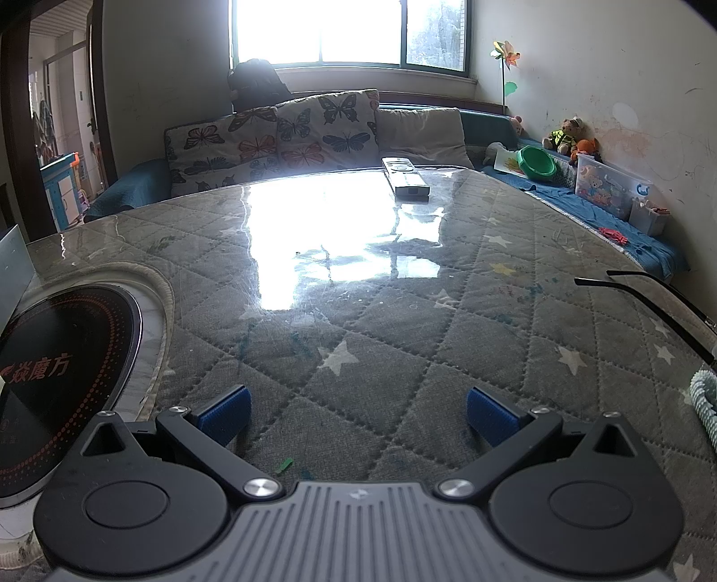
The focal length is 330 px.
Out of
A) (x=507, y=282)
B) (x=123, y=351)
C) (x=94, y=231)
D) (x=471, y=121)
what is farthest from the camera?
(x=471, y=121)

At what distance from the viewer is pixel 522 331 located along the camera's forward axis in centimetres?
19.7

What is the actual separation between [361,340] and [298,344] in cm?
3.7

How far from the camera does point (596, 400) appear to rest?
0.148m

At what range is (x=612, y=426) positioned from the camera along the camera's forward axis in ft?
0.216

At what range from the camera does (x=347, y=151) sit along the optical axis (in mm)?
1610

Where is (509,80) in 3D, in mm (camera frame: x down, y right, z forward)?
(-1829, 1220, 2032)

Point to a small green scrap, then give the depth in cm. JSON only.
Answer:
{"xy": [283, 466], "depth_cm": 12.8}

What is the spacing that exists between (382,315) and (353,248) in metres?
0.093

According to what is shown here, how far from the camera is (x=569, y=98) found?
5.067 ft

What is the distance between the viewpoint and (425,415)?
0.491 ft

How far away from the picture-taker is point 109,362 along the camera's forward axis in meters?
0.176

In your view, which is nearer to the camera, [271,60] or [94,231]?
[94,231]

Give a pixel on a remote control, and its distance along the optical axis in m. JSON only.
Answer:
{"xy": [406, 177], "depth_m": 0.424}

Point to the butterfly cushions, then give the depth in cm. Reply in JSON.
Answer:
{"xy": [287, 134], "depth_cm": 150.3}

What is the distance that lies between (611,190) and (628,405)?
1.803m

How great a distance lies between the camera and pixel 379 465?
129 millimetres

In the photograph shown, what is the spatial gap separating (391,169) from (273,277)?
0.298m

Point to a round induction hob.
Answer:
(58, 372)

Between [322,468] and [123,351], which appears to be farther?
[123,351]

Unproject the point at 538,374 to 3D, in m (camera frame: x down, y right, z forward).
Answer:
(0.039, 0.102, 0.167)
